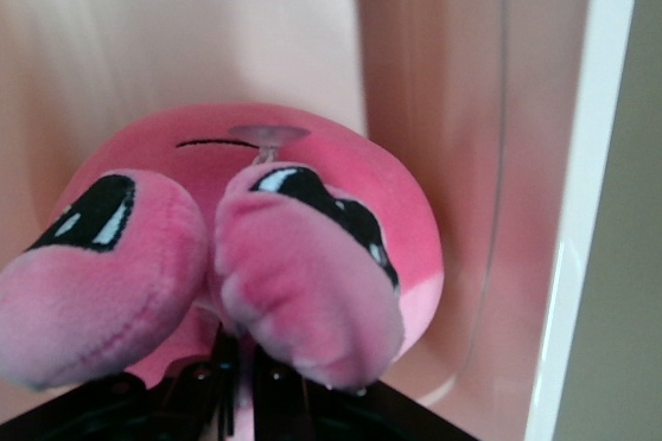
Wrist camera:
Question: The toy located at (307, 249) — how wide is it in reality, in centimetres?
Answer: Around 8.6 cm

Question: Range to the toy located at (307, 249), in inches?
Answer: Around 3.8 in

